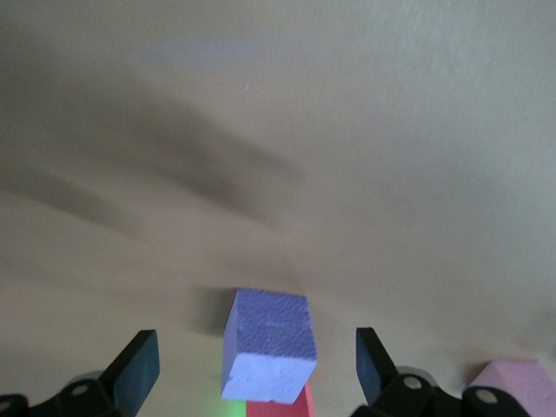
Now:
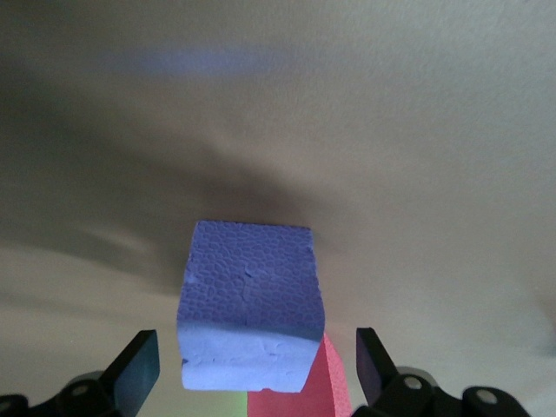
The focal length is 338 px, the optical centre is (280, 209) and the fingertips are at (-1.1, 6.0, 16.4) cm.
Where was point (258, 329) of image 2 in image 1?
[279, 360]
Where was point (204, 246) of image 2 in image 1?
[245, 306]
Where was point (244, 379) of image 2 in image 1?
[261, 392]
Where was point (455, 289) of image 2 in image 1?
[394, 342]
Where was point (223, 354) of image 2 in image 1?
[254, 375]
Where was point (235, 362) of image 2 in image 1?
[260, 381]
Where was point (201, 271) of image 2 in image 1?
[244, 322]
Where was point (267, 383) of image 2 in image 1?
[274, 396]
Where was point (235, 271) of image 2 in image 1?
[265, 323]
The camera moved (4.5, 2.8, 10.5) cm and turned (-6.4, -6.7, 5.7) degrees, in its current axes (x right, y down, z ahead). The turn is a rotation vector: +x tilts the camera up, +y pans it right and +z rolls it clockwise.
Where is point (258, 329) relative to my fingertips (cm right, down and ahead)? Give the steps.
Match in image 1: (279, 360)
Lens distortion: small
Corrected for the turn = (279, 360) rotated by (6.4, 6.7, -5.7) degrees = (331, 315)
Parallax in x = 331 − 258 = 73 px
Pixels from centre = 331 − 280 = 51 px
Depth = (focal length × move right − pixels from centre × move ahead) ÷ parallax = (338 × 4.5 − 51 × 10.5) ÷ 73 = (1521 − 535.5) ÷ 73 = 985.5 ÷ 73 = 13.5 cm
Right of the camera = (x − centre x) × depth ÷ focal length = (258 − 280) × 13.5 ÷ 338 = -0.9 cm
Down from the camera = (y − centre y) × depth ÷ focal length = (329 − 209) × 13.5 ÷ 338 = 4.8 cm
Offset = (right, down, depth) − fingertips = (-0.9, 4.8, 13.5) − (-1.1, 6.0, 16.4) = (0.2, -1.2, -2.9) cm
Between the fingers? maybe
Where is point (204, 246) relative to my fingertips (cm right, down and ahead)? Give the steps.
Match in image 1: (245, 306)
Lens distortion: small
Corrected for the turn = (245, 306) rotated by (6.4, 6.7, -5.7) degrees = (293, 267)
Parallax in x = 293 − 204 = 89 px
Pixels from centre = 293 − 280 = 13 px
Depth = (focal length × move right − pixels from centre × move ahead) ÷ parallax = (338 × 4.5 − 13 × 10.5) ÷ 89 = (1521 − 136.5) ÷ 89 = 1384.5 ÷ 89 = 15.6 cm
Right of the camera = (x − centre x) × depth ÷ focal length = (204 − 280) × 15.6 ÷ 338 = -3.5 cm
Down from the camera = (y − centre y) × depth ÷ focal length = (246 − 209) × 15.6 ÷ 338 = 1.7 cm
Offset = (right, down, depth) − fingertips = (-3.5, 1.7, 15.6) − (-1.1, 6.0, 16.4) = (-2.4, -4.3, -0.8) cm
Between the fingers? no
